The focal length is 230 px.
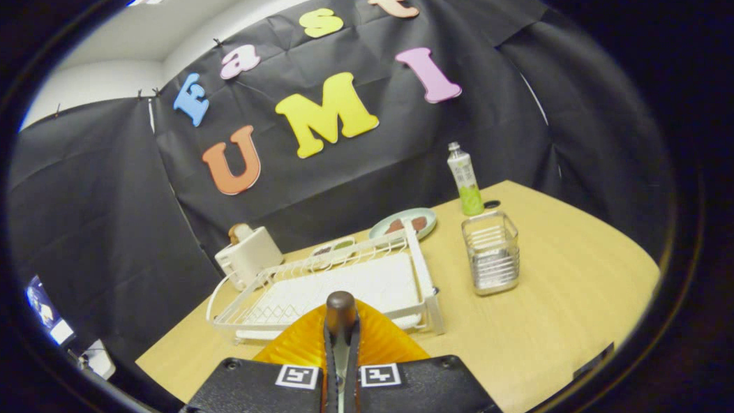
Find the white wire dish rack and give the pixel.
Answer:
[335, 282]

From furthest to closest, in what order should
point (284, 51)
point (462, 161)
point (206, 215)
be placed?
point (206, 215), point (284, 51), point (462, 161)

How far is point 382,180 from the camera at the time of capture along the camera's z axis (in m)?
0.847

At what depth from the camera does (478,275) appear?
280 millimetres

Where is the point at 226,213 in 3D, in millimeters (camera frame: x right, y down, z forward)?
(-652, 31, 903)

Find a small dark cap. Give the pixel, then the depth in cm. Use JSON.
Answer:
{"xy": [492, 204], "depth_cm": 58.5}

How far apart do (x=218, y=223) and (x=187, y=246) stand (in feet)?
0.842

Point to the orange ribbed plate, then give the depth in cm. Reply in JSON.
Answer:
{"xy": [377, 340], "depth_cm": 9.0}

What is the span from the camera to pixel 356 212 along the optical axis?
0.884 metres

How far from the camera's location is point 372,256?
0.555m

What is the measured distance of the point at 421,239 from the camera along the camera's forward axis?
558mm

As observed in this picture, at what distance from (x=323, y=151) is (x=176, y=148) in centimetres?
81.3

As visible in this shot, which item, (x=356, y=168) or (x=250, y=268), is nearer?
(x=250, y=268)

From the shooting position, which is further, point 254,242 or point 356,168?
point 356,168

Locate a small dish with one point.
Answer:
[333,246]

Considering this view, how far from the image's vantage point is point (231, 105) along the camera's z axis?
772mm

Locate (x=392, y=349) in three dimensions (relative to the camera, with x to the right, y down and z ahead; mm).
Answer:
(14, 74, 82)

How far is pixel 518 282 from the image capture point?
261mm

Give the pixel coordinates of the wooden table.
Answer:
(552, 321)

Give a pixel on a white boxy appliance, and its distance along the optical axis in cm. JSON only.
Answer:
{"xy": [248, 254], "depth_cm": 58.5}

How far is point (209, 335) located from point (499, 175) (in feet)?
3.762

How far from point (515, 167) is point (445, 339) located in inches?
33.55

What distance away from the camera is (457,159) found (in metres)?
0.518
